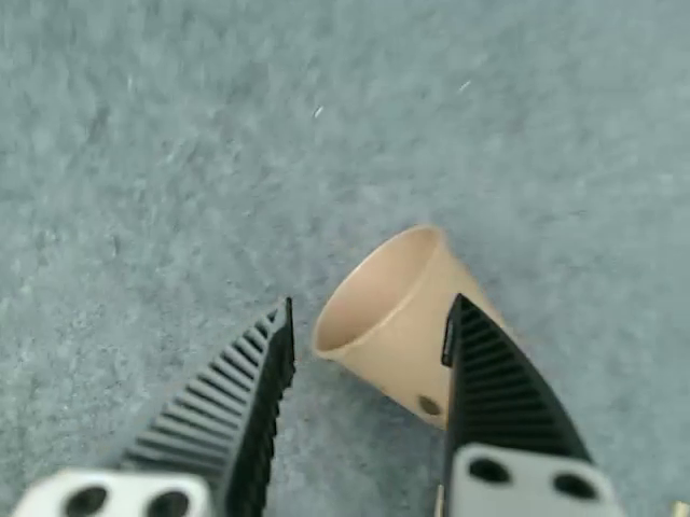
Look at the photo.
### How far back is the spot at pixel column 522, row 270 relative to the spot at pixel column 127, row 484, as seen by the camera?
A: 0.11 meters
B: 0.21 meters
B

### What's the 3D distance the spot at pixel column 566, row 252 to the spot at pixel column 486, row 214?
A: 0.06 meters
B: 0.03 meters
A

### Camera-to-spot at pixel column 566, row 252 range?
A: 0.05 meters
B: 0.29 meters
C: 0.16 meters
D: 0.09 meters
B

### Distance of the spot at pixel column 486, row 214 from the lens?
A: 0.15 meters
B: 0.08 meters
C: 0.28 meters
C

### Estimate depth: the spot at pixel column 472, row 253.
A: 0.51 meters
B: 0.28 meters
B

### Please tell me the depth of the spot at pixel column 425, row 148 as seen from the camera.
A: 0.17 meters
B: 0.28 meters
B

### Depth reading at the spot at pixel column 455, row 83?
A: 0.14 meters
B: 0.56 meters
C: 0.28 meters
C

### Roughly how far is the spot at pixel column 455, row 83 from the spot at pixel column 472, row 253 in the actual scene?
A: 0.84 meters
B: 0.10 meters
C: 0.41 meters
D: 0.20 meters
B

